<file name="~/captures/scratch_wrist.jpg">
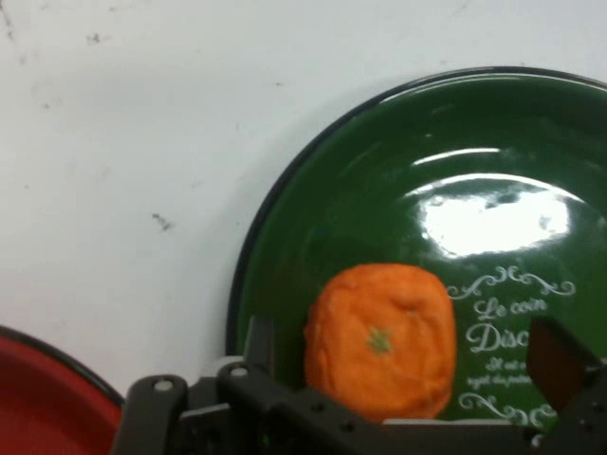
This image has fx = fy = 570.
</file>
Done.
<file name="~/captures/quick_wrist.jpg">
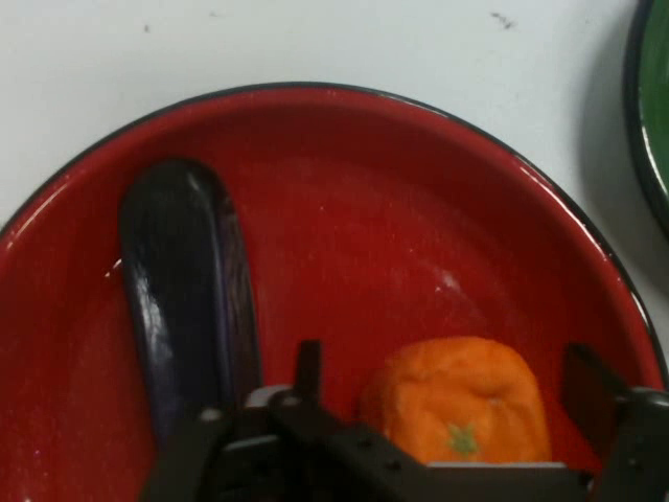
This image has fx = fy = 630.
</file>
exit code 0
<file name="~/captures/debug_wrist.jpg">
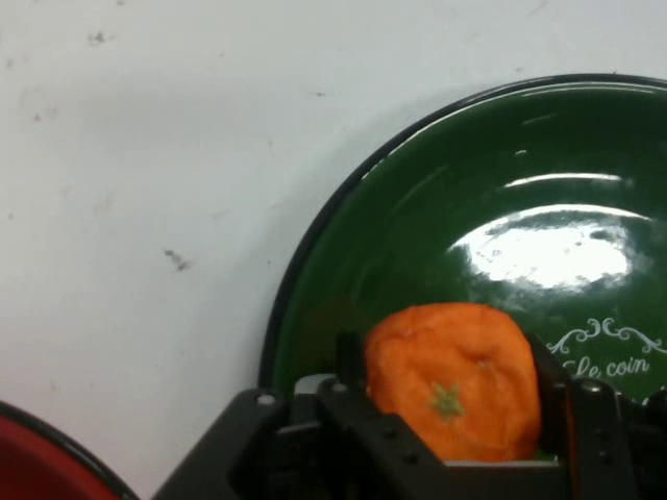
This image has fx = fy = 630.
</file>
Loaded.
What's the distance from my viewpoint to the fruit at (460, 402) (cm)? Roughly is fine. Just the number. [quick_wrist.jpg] 20
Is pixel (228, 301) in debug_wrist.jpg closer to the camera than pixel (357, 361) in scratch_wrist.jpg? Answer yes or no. No
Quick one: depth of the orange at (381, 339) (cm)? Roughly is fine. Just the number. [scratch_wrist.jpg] 20
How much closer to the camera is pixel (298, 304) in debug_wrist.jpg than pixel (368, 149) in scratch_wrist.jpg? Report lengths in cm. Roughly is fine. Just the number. 5
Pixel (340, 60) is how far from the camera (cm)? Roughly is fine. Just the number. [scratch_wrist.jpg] 28
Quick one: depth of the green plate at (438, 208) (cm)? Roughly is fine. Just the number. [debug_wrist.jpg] 23
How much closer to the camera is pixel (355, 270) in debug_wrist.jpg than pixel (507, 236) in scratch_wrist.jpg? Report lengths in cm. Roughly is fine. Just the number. 4
